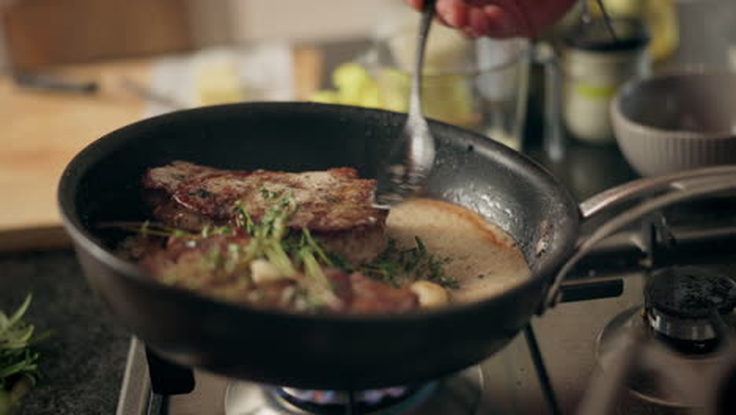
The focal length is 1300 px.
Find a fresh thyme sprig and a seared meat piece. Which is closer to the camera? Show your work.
Fresh thyme sprig: pixel (408, 266), depth: about 76.3 cm
Seared meat piece: pixel (279, 293), depth: about 68.9 cm
Compare the depths: 68.9 < 76.3
Closer to the camera: seared meat piece
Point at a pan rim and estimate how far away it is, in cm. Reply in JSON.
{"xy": [279, 313], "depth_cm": 61.8}
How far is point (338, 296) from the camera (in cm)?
68.8
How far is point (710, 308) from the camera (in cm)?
78.7
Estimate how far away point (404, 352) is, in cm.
63.7
